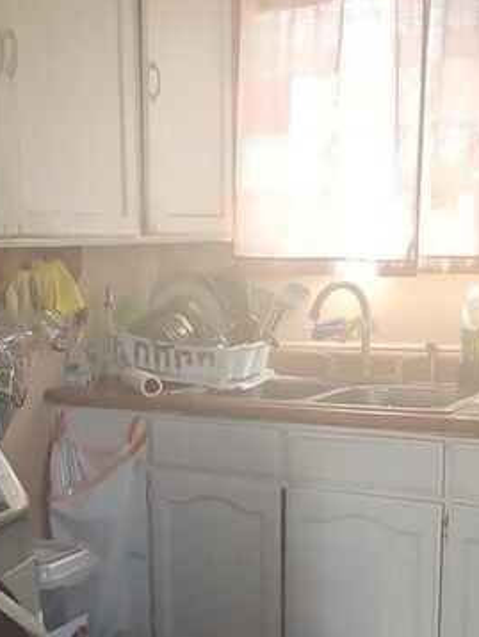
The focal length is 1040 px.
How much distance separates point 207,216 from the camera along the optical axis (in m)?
3.13

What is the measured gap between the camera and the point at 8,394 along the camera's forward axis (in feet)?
7.85

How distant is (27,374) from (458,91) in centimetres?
136

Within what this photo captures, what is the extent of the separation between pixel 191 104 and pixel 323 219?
49 centimetres

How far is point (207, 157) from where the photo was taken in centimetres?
314

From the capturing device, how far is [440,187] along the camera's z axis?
2937mm

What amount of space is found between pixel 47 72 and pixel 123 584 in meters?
1.36

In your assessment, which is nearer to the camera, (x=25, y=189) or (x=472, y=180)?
(x=25, y=189)

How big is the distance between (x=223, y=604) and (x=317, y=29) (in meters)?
1.63

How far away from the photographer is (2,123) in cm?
232

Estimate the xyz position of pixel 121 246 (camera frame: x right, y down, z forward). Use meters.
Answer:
(-0.34, -0.20, 3.07)

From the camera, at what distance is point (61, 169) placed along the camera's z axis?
2.53m

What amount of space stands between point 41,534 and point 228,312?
842 millimetres

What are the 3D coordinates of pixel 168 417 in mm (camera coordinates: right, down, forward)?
(-188, 261, 2743)

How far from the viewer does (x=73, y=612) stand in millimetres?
2468

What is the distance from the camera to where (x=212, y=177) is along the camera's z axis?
3.16m

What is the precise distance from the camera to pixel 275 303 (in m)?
3.14

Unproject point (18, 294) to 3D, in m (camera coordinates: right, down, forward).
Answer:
(-0.57, -0.06, 2.68)

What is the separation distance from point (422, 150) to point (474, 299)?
1.40 feet

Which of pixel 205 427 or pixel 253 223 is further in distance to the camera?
pixel 253 223

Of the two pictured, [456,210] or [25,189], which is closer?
[25,189]
